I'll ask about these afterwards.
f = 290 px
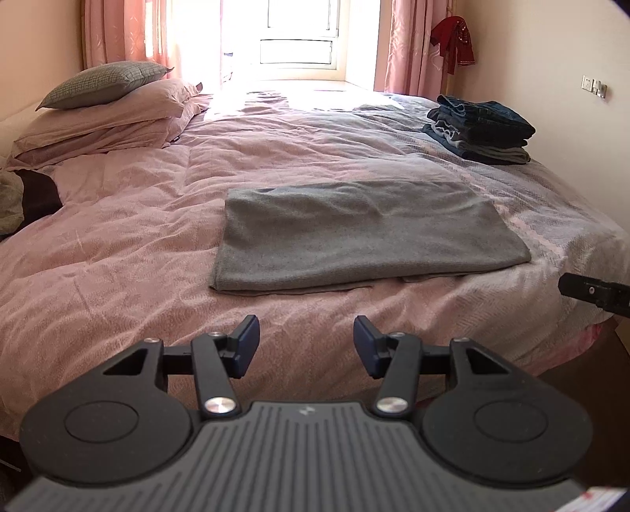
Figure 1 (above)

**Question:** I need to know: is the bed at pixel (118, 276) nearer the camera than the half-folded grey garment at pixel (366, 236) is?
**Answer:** yes

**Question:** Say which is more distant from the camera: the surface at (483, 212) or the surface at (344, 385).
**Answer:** surface at (483, 212)

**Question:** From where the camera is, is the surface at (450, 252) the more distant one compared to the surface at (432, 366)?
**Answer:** yes

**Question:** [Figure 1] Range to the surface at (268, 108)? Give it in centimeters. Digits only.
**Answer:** 104.5

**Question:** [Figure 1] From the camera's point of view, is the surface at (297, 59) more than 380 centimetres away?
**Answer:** no

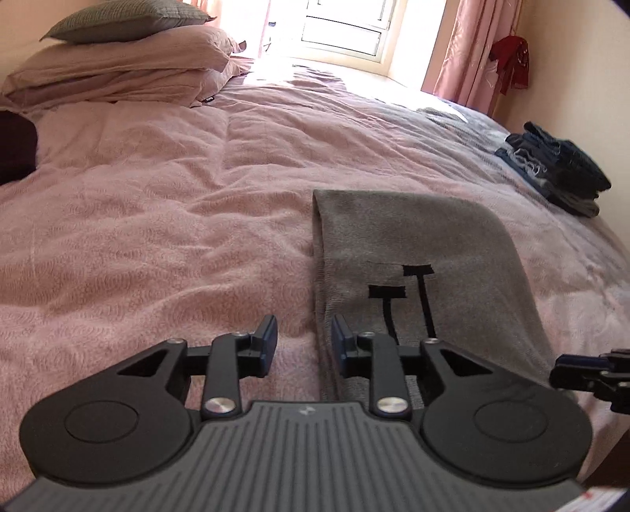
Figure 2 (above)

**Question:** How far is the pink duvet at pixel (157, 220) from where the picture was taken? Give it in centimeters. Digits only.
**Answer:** 23.5

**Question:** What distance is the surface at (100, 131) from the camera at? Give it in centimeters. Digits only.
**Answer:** 38.1

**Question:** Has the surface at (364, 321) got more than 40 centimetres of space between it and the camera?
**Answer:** no

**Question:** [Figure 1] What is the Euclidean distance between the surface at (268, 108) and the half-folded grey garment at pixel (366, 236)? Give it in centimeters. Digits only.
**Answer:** 89.6

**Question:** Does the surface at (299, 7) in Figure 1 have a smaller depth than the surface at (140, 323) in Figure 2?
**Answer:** no

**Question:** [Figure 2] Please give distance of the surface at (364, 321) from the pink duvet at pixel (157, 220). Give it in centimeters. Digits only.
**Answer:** 19.2

